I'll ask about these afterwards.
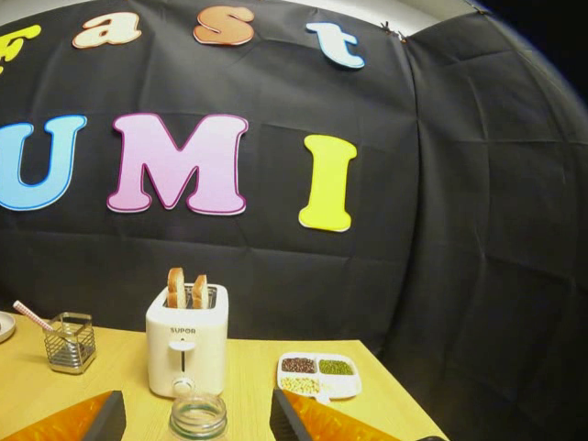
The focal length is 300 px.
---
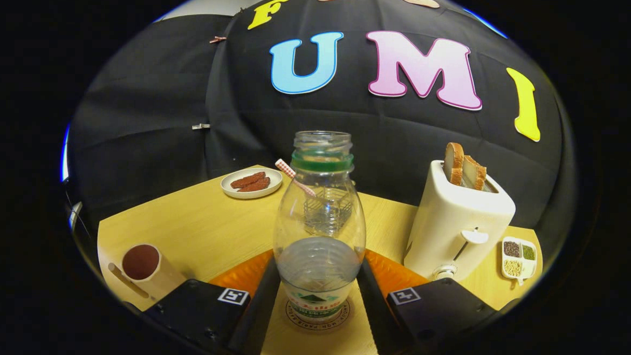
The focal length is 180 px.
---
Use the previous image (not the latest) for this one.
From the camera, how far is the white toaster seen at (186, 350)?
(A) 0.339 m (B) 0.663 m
(A)
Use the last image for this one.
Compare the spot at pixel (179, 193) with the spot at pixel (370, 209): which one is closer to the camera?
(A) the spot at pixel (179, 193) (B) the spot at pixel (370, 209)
(B)
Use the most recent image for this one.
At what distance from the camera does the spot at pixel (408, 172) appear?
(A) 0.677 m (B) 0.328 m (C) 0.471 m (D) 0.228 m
(C)
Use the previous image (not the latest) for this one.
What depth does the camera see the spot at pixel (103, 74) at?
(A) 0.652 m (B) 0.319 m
(A)
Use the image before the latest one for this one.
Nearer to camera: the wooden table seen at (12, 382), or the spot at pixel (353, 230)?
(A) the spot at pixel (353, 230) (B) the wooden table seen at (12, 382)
(B)
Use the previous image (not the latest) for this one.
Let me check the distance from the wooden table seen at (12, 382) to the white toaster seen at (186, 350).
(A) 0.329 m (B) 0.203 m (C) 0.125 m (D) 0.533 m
(A)
